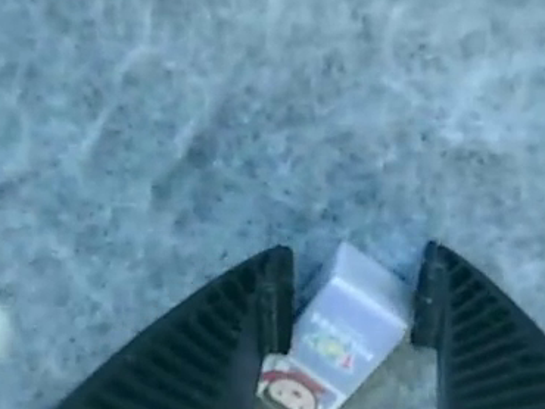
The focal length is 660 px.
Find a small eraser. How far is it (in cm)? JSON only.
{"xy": [354, 322], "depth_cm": 10.8}
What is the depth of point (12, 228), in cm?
13.3
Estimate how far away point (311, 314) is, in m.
0.109
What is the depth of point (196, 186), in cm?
12.5
